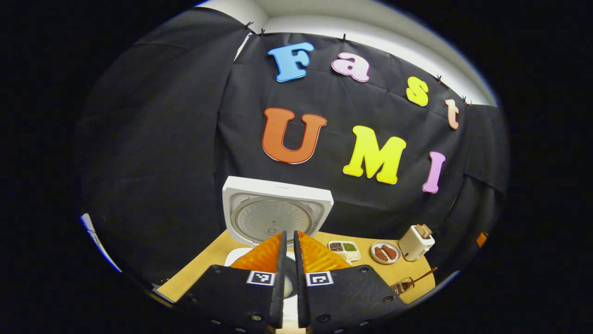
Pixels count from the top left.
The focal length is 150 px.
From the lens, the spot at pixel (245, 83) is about 652 millimetres away.
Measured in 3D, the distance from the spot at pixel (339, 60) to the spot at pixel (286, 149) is 653 millimetres.
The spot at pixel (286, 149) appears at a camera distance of 719 millimetres.
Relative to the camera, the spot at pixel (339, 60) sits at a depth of 578 millimetres.
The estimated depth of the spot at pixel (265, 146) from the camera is 722 millimetres.
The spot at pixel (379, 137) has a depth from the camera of 660 millimetres.
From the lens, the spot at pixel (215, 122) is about 665 millimetres away.
